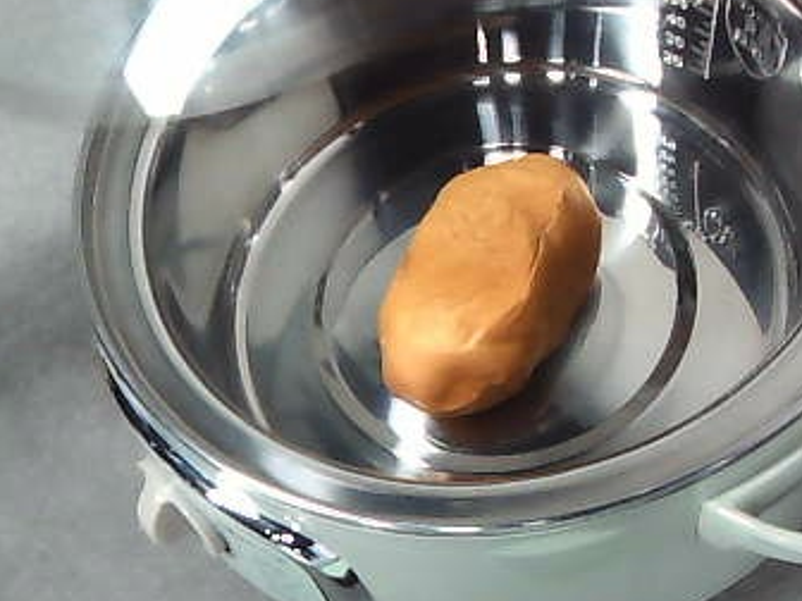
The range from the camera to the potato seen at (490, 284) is 32 centimeters.
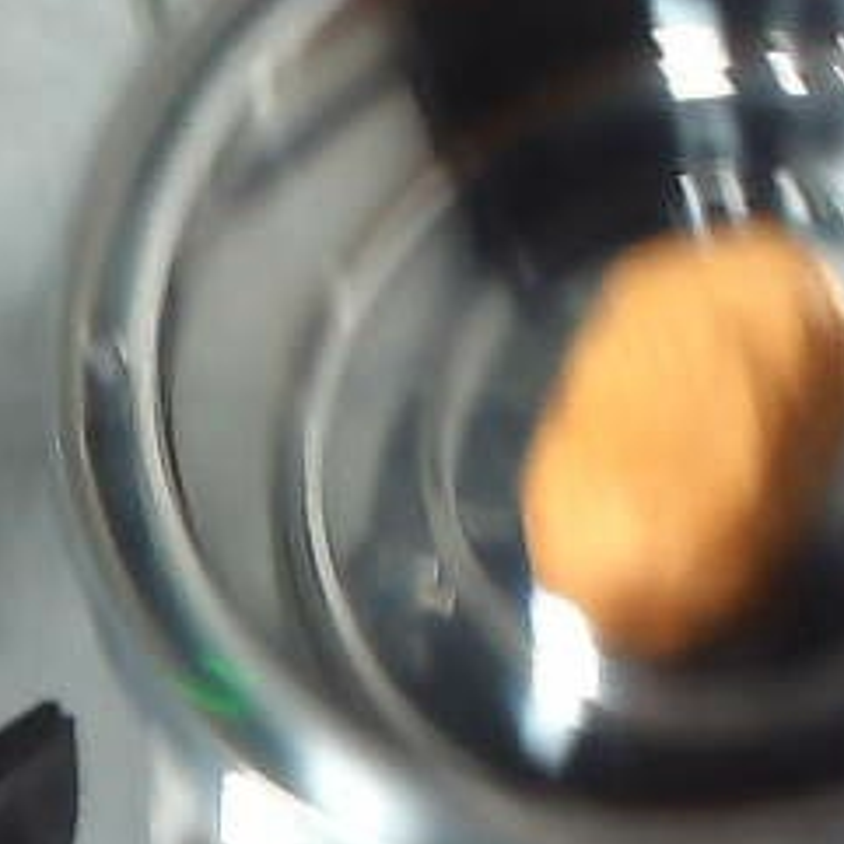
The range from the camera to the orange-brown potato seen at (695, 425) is 31 centimeters.
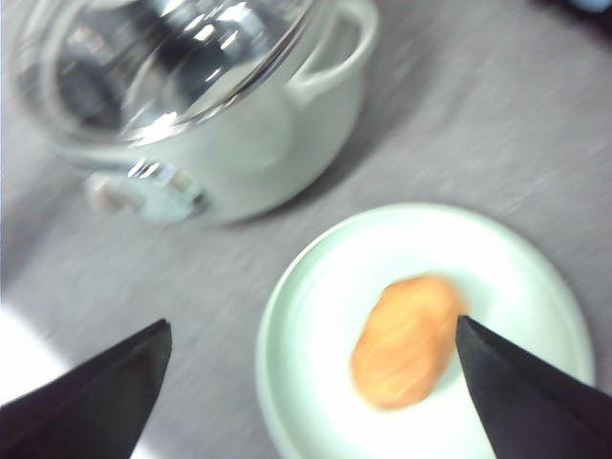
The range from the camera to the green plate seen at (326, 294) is 32 centimeters.
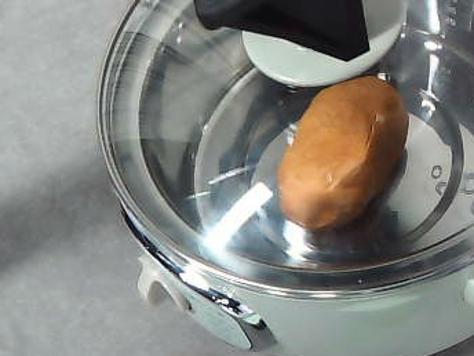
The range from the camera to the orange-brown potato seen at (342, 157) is 32 centimeters.
